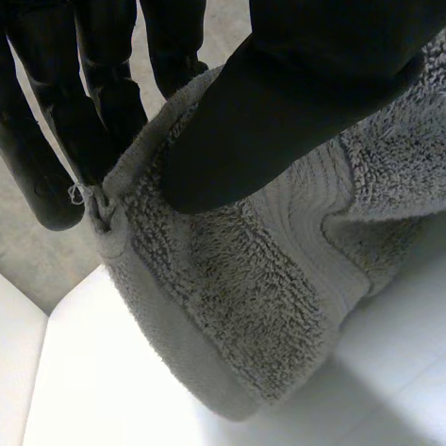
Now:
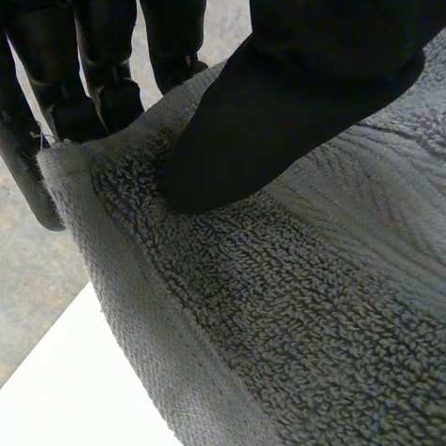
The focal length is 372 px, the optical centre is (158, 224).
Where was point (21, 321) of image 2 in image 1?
[92, 244]
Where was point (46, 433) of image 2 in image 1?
[110, 312]
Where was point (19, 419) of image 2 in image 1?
[88, 306]
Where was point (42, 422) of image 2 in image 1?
[107, 307]
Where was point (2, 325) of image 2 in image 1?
[78, 245]
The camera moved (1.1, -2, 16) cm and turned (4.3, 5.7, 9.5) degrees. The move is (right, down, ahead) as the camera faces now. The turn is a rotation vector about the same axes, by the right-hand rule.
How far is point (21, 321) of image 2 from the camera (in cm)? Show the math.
In image 1: (92, 244)
Lens distortion: small
Corrected for the turn = (92, 244) rotated by (-4.3, -5.7, -9.5) degrees = (59, 287)
Disparity in x = 59 - 21 = 38 px
Pixels from centre = 59 - 158 = -99 px
Depth = (focal length × move right - pixels from centre × move ahead) / disparity = (372 × 1.1 - (-99) × 16) / 38 = (409.2 - (-1584)) / 38 = 1993.2 / 38 = 52.5 cm
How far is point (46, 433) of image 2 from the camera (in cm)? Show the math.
In image 1: (110, 312)
Lens distortion: small
Corrected for the turn = (110, 312) rotated by (-4.3, -5.7, -9.5) degrees = (89, 354)
Disparity in y = 354 - 433 = -79 px
Pixels from centre = 354 - 224 = 130 px
Depth = (focal length × move down - pixels from centre × move ahead) / disparity = (372 × (-2) - 130 × 16) / (-79) = (-744 - 2080) / (-79) = -2824 / (-79) = 35.7 cm
